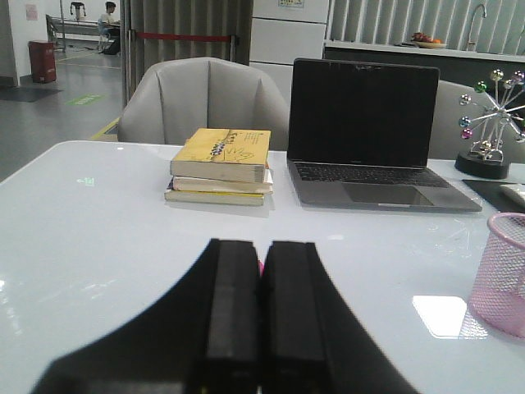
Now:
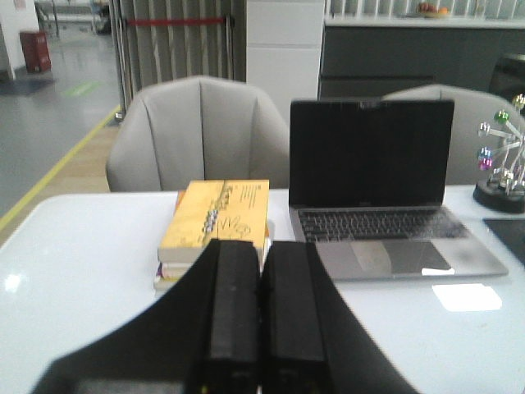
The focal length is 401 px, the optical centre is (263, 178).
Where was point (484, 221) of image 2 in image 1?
[463, 181]
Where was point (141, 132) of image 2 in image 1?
[152, 100]
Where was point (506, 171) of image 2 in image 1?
[484, 141]
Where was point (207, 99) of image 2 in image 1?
[214, 76]
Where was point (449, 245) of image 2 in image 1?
[430, 190]
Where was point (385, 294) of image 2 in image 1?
[370, 216]
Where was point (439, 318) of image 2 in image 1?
[417, 232]
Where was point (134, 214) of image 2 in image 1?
[145, 156]
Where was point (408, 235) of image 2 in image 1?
[394, 182]
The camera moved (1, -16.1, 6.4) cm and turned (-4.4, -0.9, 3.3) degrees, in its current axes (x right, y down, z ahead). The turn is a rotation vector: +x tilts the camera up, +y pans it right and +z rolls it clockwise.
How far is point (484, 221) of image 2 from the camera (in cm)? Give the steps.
Same point in image 1: (463, 181)
Lens distortion: small
Corrected for the turn = (463, 181) rotated by (4.4, 0.9, -3.3) degrees = (471, 138)
Parallax in y = 138 − 221 = -83 px
Pixels from centre = 138 − 178 = -40 px
Depth = (focal length × move down − pixels from centre × move ahead) / parallax = (401 × (-16.1) − (-40) × 6.4) / (-83) = (-6456.1 − (-256)) / (-83) = -6200.1 / (-83) = 74.7 cm
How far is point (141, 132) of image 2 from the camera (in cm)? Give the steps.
Same point in image 1: (152, 100)
Lens distortion: small
Corrected for the turn = (152, 100) rotated by (4.4, 0.9, -3.3) degrees = (152, 74)
Parallax in y = 74 − 132 = -58 px
Pixels from centre = 74 − 178 = -104 px
Depth = (focal length × move down − pixels from centre × move ahead) / parallax = (401 × (-16.1) − (-104) × 6.4) / (-58) = (-6456.1 − (-665.6)) / (-58) = -5790.5 / (-58) = 99.8 cm
